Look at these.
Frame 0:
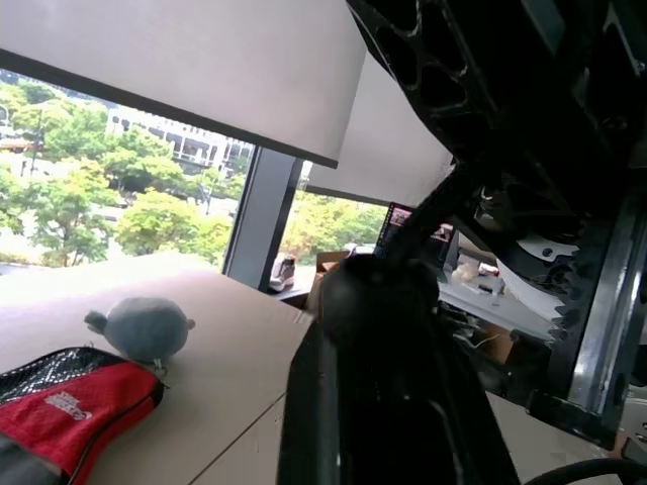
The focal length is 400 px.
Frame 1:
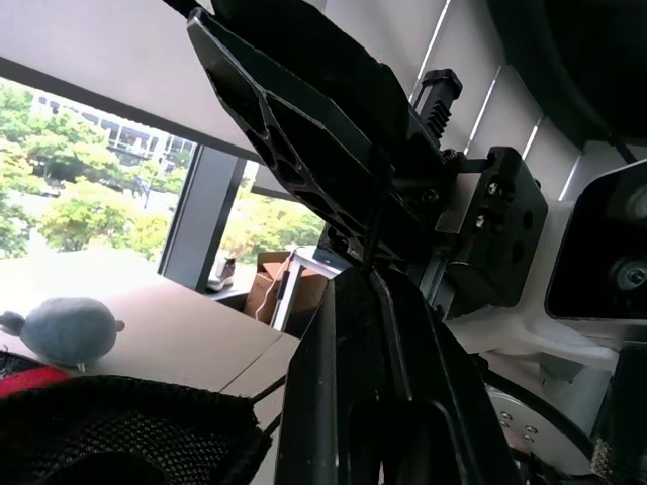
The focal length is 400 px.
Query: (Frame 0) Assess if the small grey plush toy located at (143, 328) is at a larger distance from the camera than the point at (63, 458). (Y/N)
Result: Y.
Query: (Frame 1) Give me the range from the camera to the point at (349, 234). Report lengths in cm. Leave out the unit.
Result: 12.1
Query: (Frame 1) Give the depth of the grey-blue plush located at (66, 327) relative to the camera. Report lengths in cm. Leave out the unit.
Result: 37.2
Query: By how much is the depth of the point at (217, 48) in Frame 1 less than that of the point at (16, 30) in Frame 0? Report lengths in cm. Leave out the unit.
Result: 42.4
